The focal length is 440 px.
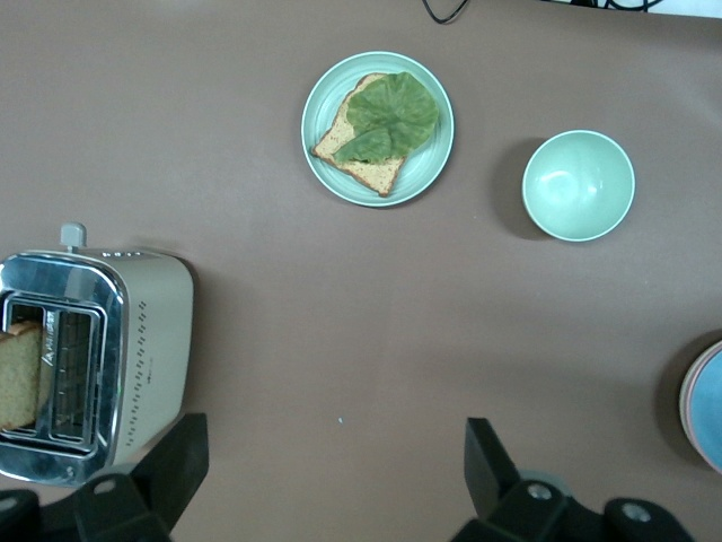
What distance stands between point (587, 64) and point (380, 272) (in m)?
0.385

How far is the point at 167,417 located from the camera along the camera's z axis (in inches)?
22.82

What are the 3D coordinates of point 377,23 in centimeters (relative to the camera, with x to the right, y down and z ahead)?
(1.7, -33.7, 58.0)

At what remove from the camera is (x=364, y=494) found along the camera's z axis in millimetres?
624

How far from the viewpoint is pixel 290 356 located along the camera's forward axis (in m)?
0.618

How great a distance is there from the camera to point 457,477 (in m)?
0.614

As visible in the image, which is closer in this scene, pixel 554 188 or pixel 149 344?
pixel 149 344

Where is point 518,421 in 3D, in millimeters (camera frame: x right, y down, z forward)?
(213, 202, 604)

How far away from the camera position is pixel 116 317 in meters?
0.447

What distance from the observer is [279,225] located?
607mm

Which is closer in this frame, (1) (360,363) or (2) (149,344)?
(2) (149,344)

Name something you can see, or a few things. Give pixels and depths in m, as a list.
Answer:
- green bowl (577, 186): 0.567 m

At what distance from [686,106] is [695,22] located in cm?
10.5

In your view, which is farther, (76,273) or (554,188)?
(554,188)

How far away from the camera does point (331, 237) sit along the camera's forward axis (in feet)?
1.979

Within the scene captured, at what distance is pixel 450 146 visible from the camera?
565mm

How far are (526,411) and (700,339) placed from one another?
0.249m

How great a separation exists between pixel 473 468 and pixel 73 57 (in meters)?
0.740
